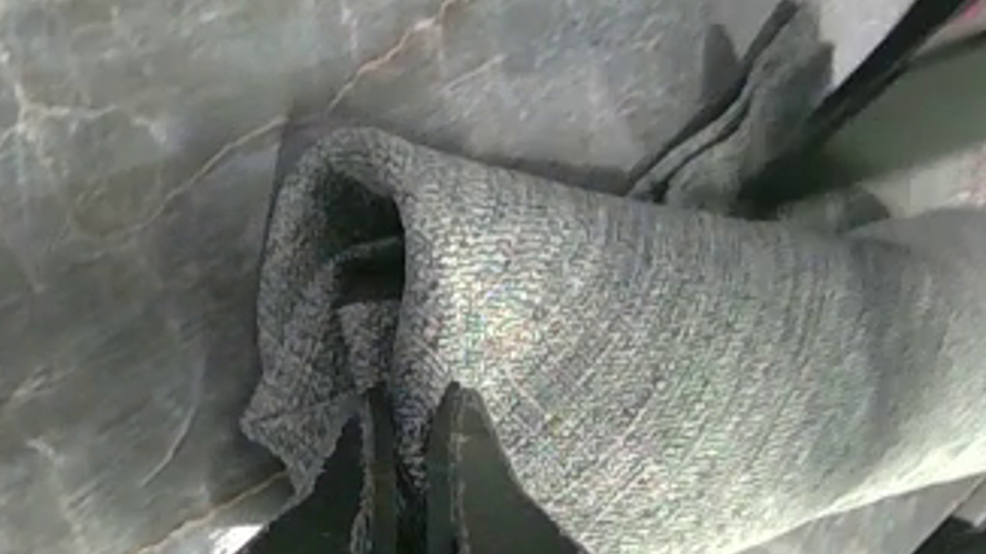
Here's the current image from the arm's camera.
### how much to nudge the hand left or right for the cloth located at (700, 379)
right by 1.8 in

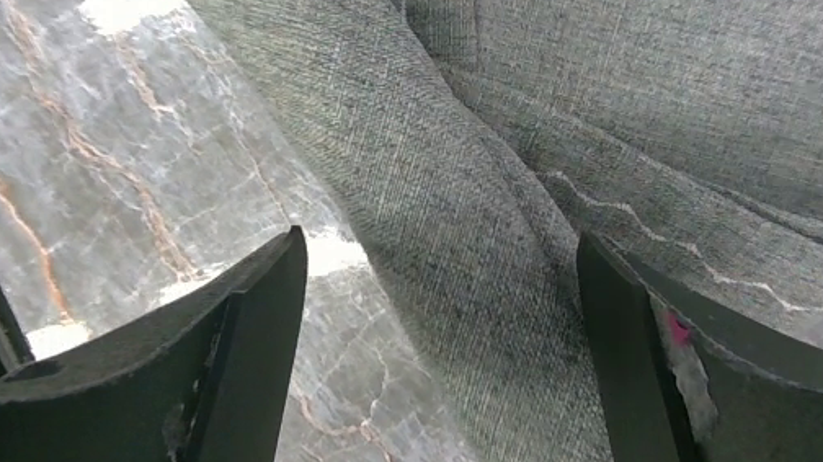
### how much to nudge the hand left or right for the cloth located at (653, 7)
right by 2.6 in

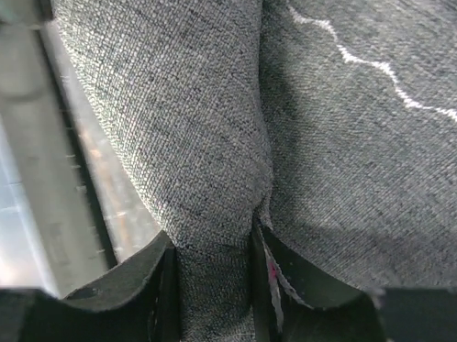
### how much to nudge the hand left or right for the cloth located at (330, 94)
right by 1.5 in

